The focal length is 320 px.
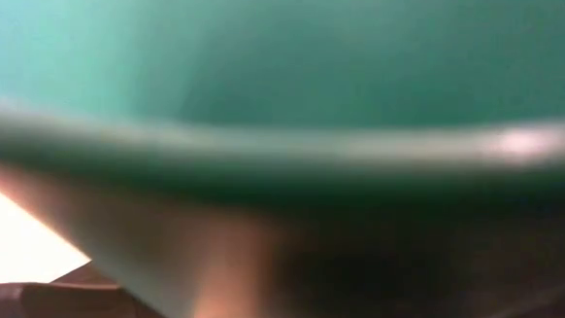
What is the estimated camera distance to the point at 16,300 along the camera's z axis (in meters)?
0.033

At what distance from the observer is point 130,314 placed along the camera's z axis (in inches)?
2.13

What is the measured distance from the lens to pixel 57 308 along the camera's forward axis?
0.037m

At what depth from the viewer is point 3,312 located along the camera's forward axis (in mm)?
34

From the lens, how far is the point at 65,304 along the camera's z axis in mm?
38

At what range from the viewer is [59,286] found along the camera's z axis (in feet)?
0.121

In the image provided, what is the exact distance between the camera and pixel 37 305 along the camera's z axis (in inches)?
1.36
